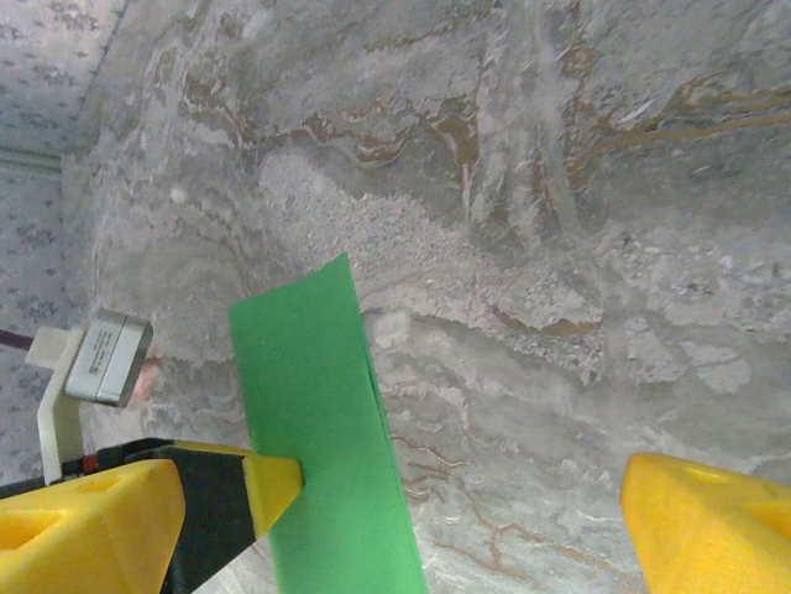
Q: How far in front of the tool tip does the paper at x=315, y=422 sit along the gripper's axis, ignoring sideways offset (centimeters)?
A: approximately 13.0 cm
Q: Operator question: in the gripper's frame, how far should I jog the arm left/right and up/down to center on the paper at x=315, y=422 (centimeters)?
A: 4.3 cm to the left; 9.4 cm down
